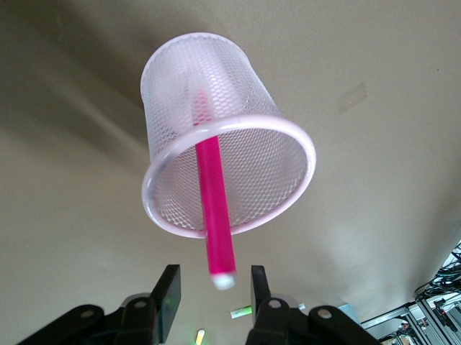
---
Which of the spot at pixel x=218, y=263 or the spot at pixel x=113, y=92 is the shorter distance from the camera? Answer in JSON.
{"value": "spot at pixel x=218, y=263"}
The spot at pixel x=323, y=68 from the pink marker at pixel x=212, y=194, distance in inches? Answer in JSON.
{"value_in": 5.5}
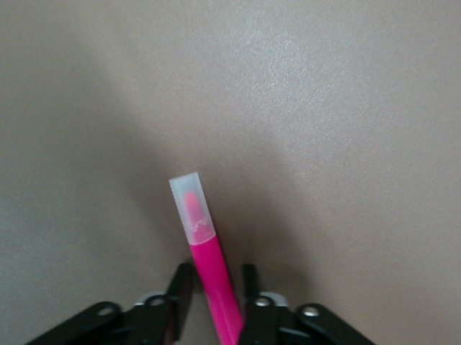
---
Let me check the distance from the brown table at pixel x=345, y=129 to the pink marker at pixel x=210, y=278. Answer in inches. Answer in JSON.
{"value_in": 4.0}
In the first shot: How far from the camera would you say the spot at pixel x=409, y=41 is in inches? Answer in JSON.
{"value_in": 8.8}
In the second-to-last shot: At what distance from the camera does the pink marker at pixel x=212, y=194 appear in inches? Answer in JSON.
{"value_in": 6.5}
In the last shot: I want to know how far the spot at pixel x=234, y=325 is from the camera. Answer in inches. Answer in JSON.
{"value_in": 5.7}
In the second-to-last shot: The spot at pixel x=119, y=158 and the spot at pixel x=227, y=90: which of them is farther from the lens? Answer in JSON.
{"value": "spot at pixel x=119, y=158"}
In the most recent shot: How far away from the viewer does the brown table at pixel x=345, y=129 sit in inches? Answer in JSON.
{"value_in": 5.5}
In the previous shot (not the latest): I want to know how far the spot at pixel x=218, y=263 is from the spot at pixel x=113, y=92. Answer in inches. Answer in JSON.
{"value_in": 5.1}
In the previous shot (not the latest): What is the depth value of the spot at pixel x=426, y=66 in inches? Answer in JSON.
{"value_in": 9.8}
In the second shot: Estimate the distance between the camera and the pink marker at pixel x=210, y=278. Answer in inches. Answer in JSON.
{"value_in": 5.6}
